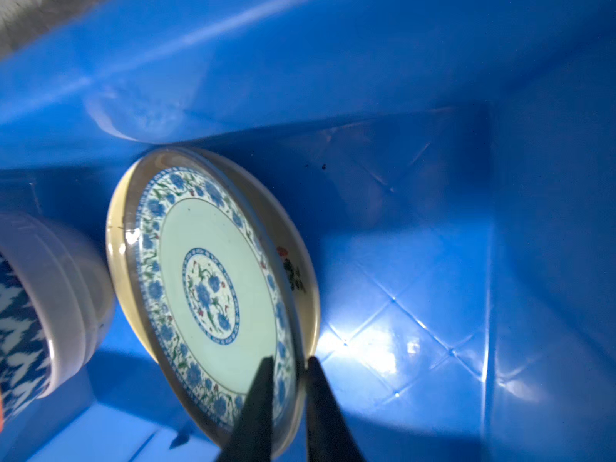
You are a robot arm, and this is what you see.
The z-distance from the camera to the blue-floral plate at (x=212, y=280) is 14.3 cm.
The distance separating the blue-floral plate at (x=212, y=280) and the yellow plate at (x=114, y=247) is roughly 7.6 cm.
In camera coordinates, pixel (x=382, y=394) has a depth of 15.2 cm.
